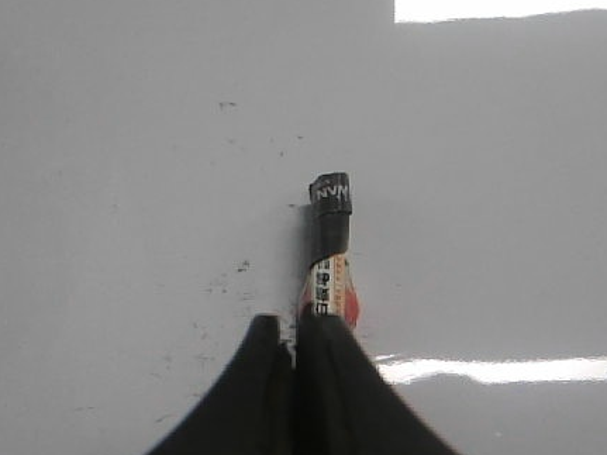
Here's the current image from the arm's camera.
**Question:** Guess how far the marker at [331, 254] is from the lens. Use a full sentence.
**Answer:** The z-distance from the camera to the marker at [331, 254] is 12.8 inches.

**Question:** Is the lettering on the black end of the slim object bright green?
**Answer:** No, the lettering on the black end is white or pale grey.

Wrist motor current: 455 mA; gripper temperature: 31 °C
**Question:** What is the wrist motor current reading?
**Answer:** The wrist motor current is 455 mA.

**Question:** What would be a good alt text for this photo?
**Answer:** A dark gripper reaches toward a slim object with a black end on a smudged pale grey surface.

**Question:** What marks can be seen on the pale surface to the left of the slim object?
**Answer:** There are scattered small dark specks and smudges on it.

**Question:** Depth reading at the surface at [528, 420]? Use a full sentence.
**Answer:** The z-distance from the camera to the surface at [528, 420] is 13.1 inches.

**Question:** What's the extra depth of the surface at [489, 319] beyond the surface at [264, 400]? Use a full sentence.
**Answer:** The range offset of the surface at [489, 319] beyond the surface at [264, 400] is 10.1 inches.

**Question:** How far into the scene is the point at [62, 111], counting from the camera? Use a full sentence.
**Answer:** In camera coordinates, the point at [62, 111] has a depth of 15.0 inches.

